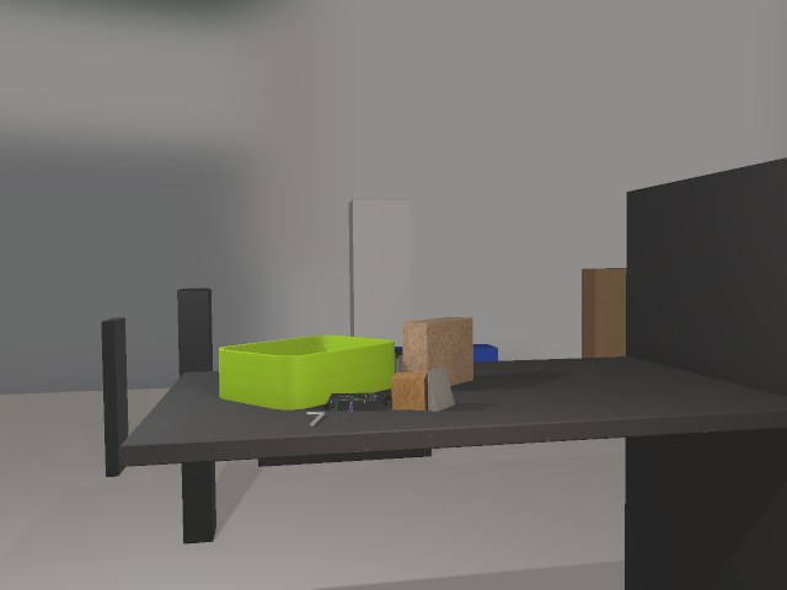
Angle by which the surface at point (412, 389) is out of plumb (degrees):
0 deg
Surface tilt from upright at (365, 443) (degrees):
0 deg
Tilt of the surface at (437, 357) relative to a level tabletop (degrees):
90 deg
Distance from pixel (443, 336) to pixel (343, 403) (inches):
10.9 inches
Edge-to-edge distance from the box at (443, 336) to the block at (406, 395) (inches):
3.9 inches
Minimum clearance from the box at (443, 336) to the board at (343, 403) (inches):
4.9 inches
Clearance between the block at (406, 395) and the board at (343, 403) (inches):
1.0 inches
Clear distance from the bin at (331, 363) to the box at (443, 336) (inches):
1.0 inches
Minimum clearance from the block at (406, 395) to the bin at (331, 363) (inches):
3.8 inches
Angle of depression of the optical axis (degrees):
3 deg
